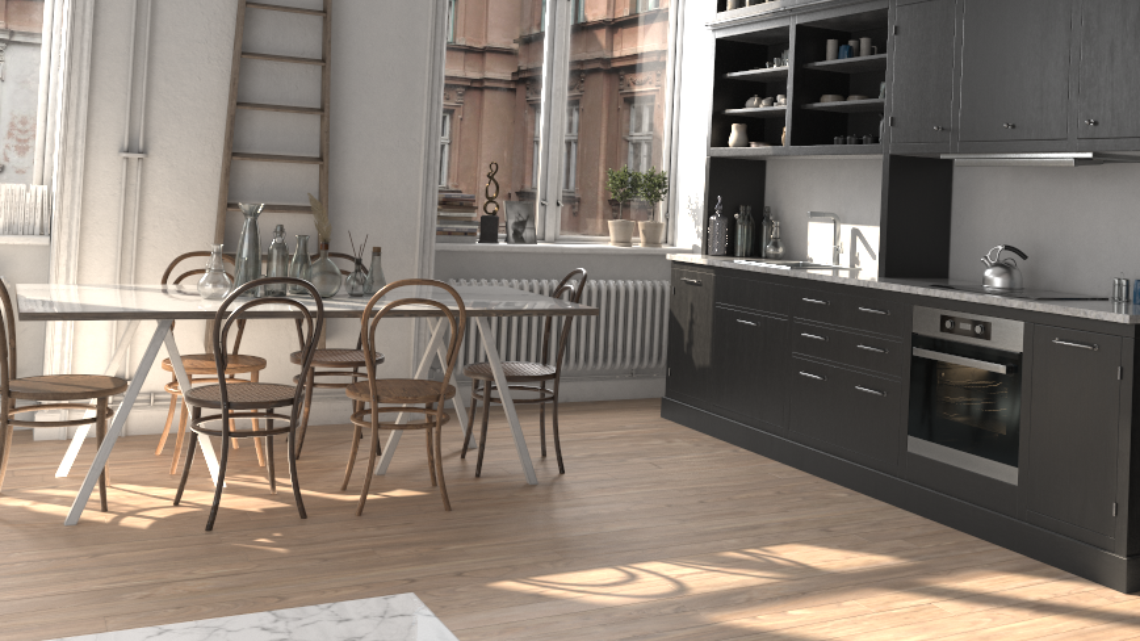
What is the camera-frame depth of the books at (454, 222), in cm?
683.2
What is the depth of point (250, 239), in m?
4.945
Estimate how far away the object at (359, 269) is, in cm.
511.5
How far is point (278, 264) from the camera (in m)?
4.911
